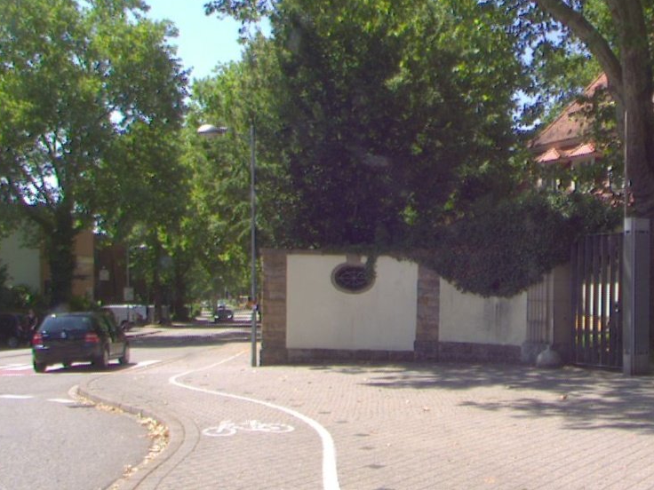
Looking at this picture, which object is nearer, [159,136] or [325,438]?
[325,438]

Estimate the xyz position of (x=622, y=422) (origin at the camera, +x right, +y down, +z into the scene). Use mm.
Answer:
(3683, 2127, 10401)

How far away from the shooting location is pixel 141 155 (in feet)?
158

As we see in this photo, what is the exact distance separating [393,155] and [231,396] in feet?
34.3

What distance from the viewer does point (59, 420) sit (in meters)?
12.4

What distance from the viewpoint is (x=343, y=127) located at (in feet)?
72.5

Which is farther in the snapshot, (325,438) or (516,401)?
(516,401)

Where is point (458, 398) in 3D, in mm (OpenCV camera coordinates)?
(2065, 2297, 13339)

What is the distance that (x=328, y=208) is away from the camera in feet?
78.2

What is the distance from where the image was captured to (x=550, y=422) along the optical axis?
1041 centimetres

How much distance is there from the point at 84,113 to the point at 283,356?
26.1 metres

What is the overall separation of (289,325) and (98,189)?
2852cm

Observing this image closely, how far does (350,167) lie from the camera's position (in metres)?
26.2

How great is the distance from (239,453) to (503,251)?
39.4 feet

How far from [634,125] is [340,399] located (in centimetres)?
1019

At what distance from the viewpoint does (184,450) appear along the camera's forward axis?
896 centimetres

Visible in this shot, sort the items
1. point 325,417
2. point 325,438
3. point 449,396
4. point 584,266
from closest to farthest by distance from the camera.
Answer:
point 325,438, point 325,417, point 449,396, point 584,266

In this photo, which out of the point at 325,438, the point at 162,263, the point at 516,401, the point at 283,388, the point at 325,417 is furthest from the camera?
the point at 162,263

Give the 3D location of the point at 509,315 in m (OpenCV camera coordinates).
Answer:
(4.20, 1.54, 19.65)

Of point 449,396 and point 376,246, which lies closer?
point 449,396

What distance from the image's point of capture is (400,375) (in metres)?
17.7

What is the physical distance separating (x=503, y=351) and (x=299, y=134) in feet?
24.7

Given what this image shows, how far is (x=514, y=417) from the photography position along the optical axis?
11.0m
